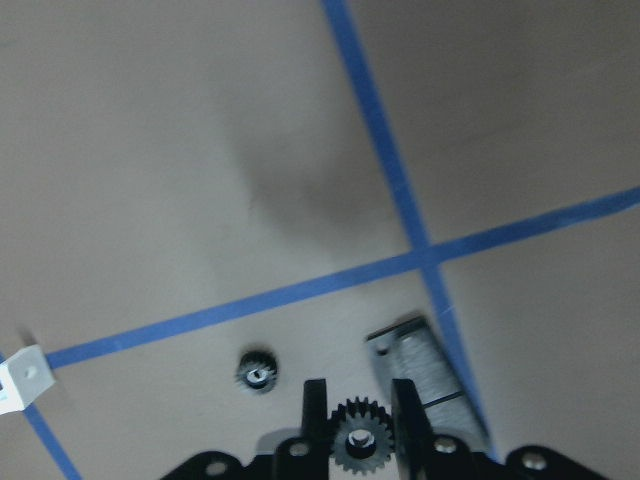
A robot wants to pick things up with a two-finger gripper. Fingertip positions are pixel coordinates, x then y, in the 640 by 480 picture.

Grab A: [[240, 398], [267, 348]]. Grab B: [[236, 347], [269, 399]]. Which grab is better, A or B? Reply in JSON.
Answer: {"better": "B", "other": "slips"}

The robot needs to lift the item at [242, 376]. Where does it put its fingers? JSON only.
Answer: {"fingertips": [[203, 351], [311, 393]]}

